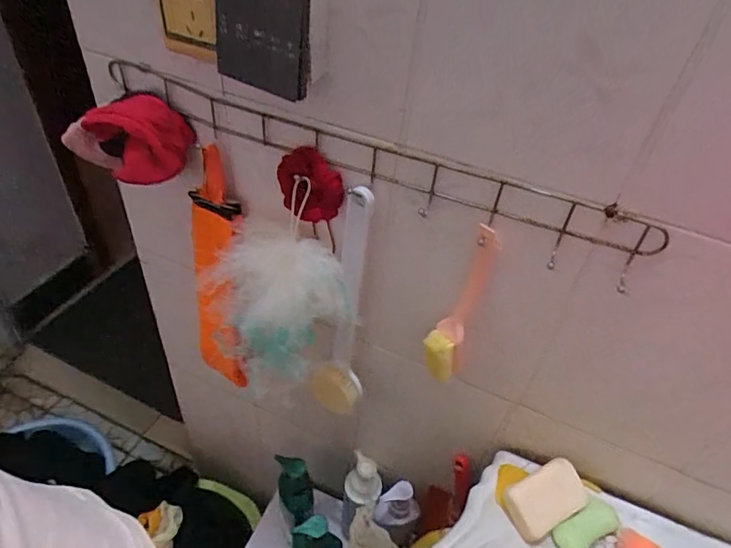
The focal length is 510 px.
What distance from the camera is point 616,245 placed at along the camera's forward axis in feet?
1.465

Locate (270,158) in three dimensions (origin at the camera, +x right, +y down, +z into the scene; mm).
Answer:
(-103, -126, 552)

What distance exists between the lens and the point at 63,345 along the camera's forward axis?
143.8 centimetres

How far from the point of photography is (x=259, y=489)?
4.013 feet

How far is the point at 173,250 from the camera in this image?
2.315 ft

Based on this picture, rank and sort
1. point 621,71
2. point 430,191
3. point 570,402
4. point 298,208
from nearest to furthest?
point 621,71
point 430,191
point 298,208
point 570,402

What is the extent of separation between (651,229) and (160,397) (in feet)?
4.391

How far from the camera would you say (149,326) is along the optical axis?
4.585 ft

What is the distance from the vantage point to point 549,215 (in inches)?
17.80

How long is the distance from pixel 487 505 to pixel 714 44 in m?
0.519

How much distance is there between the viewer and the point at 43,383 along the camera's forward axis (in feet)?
4.709

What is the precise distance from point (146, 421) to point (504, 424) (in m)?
1.116

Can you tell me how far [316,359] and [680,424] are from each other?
432 mm

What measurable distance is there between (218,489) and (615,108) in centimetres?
110.6

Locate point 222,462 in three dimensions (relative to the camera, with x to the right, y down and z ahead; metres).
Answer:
(-0.340, 0.448, 1.205)

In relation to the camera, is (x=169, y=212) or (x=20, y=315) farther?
(x=20, y=315)

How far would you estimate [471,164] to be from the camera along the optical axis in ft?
1.503

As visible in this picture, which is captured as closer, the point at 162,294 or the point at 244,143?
the point at 244,143

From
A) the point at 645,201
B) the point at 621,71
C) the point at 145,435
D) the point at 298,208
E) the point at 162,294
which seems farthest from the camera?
the point at 145,435

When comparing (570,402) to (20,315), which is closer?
(570,402)

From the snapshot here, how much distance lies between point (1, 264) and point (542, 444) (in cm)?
141.8

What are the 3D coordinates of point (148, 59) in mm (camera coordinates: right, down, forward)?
(-233, -230, 543)

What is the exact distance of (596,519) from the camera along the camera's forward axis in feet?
1.951
